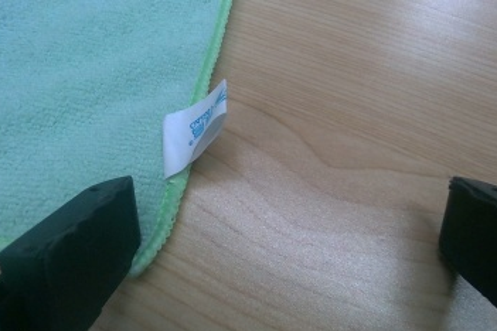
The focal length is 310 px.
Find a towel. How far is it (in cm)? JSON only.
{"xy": [81, 67], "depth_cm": 11.4}
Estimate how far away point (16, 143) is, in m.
0.099
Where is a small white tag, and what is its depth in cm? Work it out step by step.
Location: (194, 123)
Endpoints: (183, 110), (206, 146)
Span in pixels = √((206 - 183)² + (146 - 110)²) = 43 px
Physical span ≈ 1.4 cm
Distance = focal length × physical span / span in pixels = 310 × 1.4 / 43 = 10.1 cm
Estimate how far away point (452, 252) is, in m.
0.085
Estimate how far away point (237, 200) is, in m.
0.103
